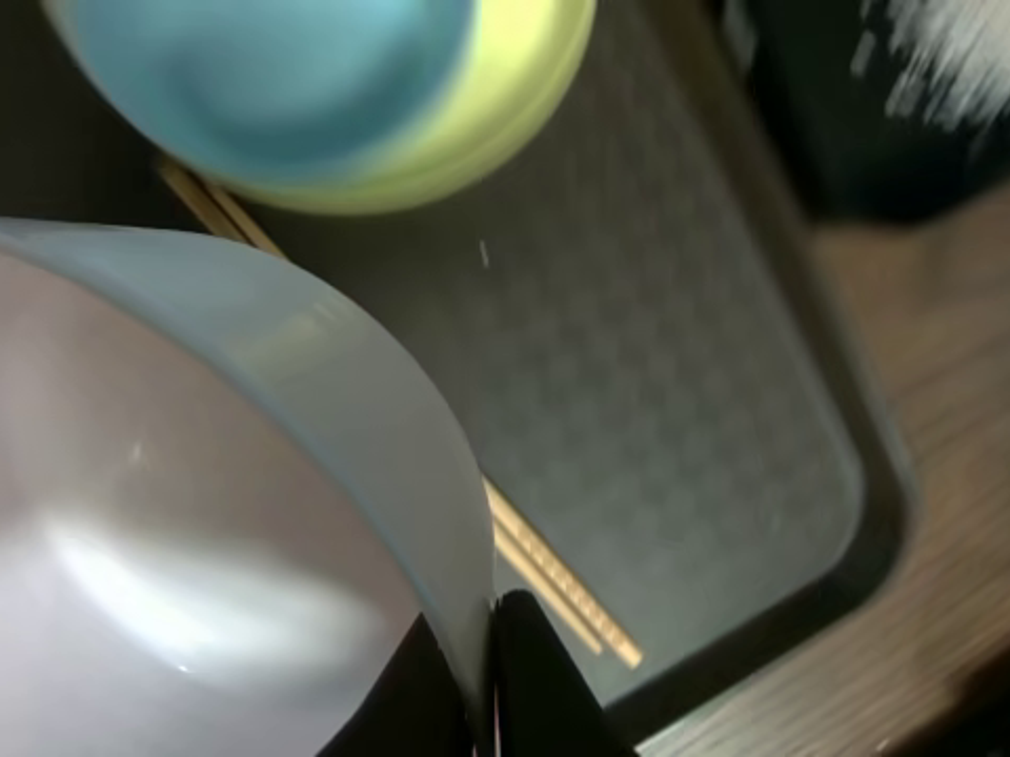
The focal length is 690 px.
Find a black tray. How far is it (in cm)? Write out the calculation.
Location: (596, 295)
Opposite edges: (509, 163), (798, 641)
Span in the image = √((798 − 509)² + (641 − 163)²) = 559 px
Physical span ≈ 22.3 cm
Depth = focal length × physical span / span in the image = 690 × 22.3 / 559 = 27.5 cm
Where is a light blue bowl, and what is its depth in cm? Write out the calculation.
Location: (268, 85)
Opposite edges: (102, 91), (442, 91)
Span in the image = 442 − 102 = 340 px
Physical span ≈ 11.0 cm
Depth = focal length × physical span / span in the image = 690 × 11.0 / 340 = 22.3 cm
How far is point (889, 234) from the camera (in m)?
0.288
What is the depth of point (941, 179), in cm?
29.0
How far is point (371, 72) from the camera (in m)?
0.247
